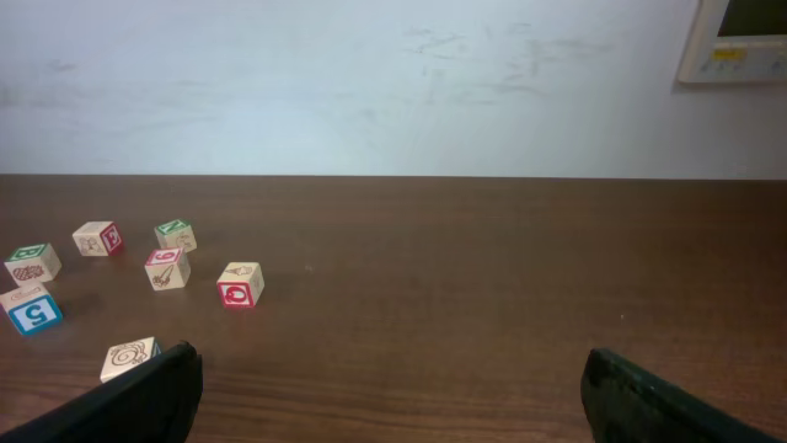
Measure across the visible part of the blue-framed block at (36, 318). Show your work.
Real size ≈ 2.7 cm
Opposite edges: (29, 302), (41, 329)
Size in the image = √((41 - 29)² + (329 - 302)²) = 30 px
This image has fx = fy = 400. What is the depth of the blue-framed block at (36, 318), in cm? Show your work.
Depth = focal length · real size / size in the image = 400 · 2.7 / 30 = 36.0 cm
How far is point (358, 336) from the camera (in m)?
0.34
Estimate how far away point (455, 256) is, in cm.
43.6
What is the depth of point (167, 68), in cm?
58.1
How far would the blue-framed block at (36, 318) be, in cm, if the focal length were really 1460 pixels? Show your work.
Depth = focal length · real size / size in the image = 1460 · 2.7 / 30 = 131.4 cm
